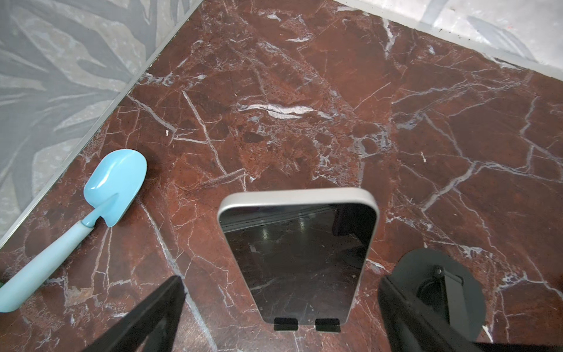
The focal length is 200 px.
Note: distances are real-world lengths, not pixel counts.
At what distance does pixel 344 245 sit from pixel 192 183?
8.23 inches

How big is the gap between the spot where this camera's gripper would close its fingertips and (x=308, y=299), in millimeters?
60

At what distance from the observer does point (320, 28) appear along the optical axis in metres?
0.29

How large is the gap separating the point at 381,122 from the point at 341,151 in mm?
60

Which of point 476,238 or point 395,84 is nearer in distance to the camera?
point 476,238

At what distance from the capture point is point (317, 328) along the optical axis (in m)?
0.17

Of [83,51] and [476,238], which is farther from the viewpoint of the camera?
[83,51]

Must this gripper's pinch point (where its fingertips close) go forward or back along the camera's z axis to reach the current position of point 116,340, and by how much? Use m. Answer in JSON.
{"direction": "back", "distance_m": 0.034}

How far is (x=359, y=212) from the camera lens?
82 mm

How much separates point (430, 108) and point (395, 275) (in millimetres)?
188

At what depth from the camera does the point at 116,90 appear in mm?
357

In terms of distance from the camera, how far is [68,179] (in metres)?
0.27

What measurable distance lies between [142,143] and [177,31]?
18.5cm

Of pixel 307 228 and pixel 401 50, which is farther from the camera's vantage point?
pixel 401 50

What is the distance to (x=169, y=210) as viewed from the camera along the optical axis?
0.796 ft

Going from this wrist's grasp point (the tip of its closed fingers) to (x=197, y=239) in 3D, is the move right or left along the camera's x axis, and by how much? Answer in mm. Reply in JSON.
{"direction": "left", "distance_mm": 96}

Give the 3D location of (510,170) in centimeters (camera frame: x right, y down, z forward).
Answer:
(24.7, -0.5, 21.2)

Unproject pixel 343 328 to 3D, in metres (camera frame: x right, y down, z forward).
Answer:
(0.061, 0.139, 0.192)

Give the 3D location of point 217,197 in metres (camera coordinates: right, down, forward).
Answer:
(-0.076, 0.025, 0.240)

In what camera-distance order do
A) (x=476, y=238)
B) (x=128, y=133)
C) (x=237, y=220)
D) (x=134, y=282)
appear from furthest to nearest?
(x=128, y=133) > (x=134, y=282) > (x=476, y=238) > (x=237, y=220)

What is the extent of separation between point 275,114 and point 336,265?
0.20 meters

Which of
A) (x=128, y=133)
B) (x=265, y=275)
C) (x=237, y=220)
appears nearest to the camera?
(x=237, y=220)

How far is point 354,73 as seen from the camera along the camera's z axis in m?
0.26

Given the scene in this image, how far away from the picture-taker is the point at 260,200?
3.22 inches

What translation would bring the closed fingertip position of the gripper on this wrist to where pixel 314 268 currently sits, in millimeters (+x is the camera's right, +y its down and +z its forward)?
(20, -1, 18)

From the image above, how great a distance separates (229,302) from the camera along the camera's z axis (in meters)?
0.21

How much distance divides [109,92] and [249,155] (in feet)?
1.00
